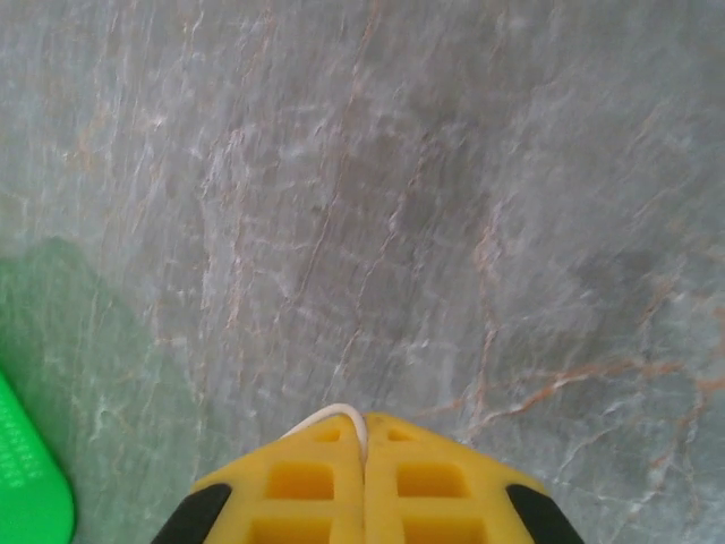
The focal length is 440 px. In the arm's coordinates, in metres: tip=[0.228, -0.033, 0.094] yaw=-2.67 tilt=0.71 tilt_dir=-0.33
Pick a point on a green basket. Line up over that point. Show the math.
Green basket: pixel (36, 499)
Going straight down, the gripper lands at: (482, 368)
Gap right in the picture ≈ -0.265 m
Gap up in the picture ≈ -0.101 m
Picture right, in the arm's axes = (cos(yaw), sin(yaw)) = (cos(-2.67), sin(-2.67)) = (-0.891, -0.454)
Picture up, in the arm's axes = (-sin(yaw), cos(yaw)) = (0.454, -0.891)
Move = gap right * picture right + gap up * picture up = -0.265 * (-0.891, -0.454) + (-0.101) * (0.454, -0.891) = (0.190, 0.210) m
Goal = tip + move = (0.228, -0.033) + (0.190, 0.210) = (0.418, 0.177) m
Length of the move = sqrt(0.190^2 + 0.210^2) = 0.283 m
Lined up before the move (within 0.02 m)? 0.283 >= 0.02, so no
